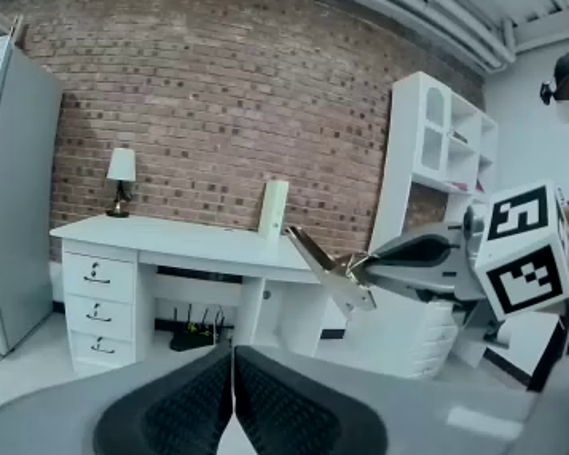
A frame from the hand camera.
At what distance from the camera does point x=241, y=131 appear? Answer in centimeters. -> Close to 137.6 centimeters.
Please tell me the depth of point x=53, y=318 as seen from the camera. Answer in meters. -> Roughly 1.064 meters.
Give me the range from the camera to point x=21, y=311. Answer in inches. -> Close to 30.8 inches.
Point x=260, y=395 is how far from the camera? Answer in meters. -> It's 0.083 meters away.
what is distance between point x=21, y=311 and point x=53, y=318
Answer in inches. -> Close to 13.0 inches.
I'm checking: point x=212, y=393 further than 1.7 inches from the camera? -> yes
